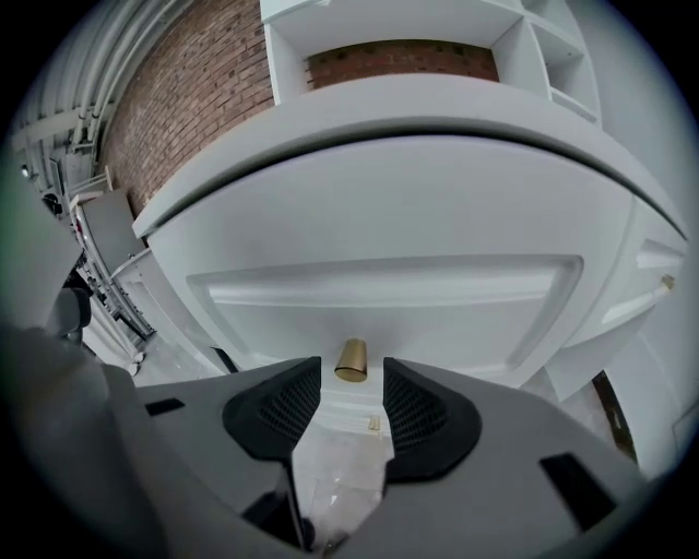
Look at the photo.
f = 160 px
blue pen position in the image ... Blue pen not visible.
shallow drawer position in the image ... (x=383, y=295)
the point at (x=261, y=203) depth from viewpoint ... 6.3 cm.
